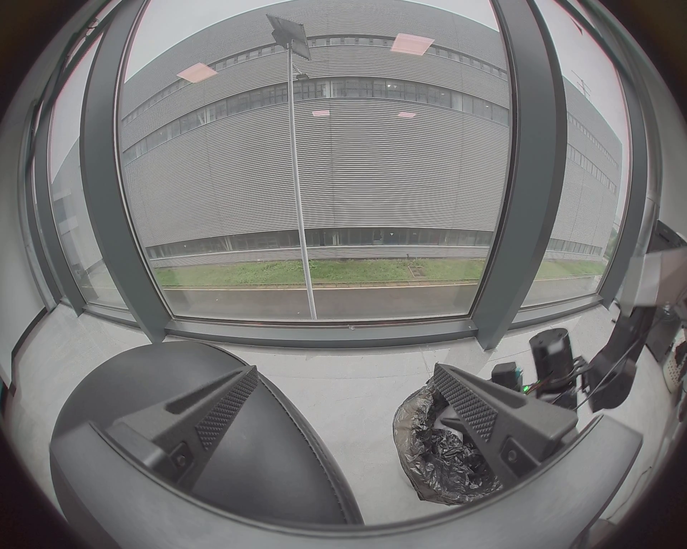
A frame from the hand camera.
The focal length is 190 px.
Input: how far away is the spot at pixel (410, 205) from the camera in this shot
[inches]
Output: ~19.5 inches
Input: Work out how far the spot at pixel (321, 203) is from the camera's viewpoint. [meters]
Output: ~0.494 meters
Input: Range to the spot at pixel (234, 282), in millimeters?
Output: ~612 millimeters
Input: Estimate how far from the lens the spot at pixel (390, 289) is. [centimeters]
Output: ~63.5 centimeters
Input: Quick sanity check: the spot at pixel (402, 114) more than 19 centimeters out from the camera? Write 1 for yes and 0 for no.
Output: 1
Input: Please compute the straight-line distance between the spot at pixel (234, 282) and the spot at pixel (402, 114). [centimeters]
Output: ~74.0 centimeters
